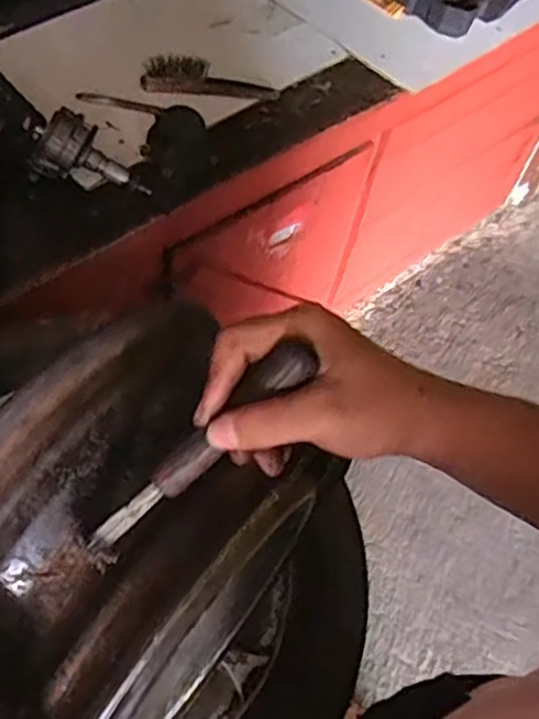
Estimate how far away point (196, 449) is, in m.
0.352
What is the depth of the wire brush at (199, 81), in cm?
107.8
